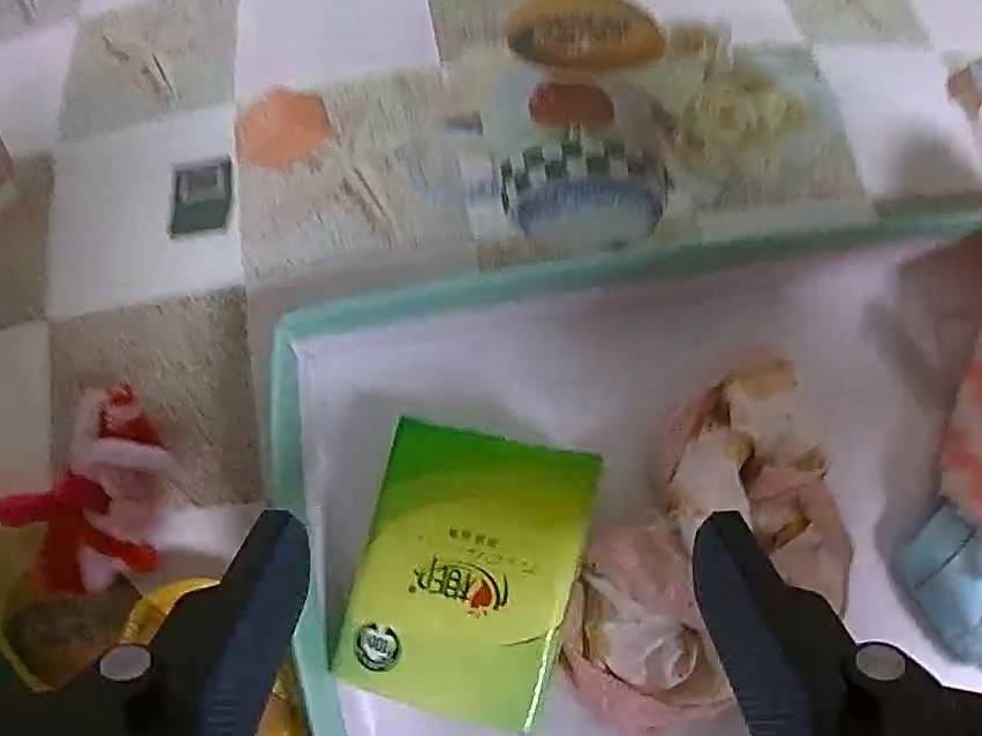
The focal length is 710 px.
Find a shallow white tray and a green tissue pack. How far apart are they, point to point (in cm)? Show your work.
Shallow white tray: at (293, 472), depth ≈ 15.2 cm
Green tissue pack: at (471, 576), depth ≈ 14.3 cm
Gap across the image ≈ 4.5 cm
Depth gap = 15.2 − 14.3 = 0.9 cm
Distance = √(gap across the image² + depth gap²) = √(4.5² + 0.9²) = 4.6 cm
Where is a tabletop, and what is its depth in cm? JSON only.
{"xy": [131, 92], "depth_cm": 20.6}
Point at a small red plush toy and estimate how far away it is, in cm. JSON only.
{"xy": [97, 495], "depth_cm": 15.1}
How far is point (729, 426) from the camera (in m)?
0.161
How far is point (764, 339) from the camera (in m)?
0.187
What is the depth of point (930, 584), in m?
0.162
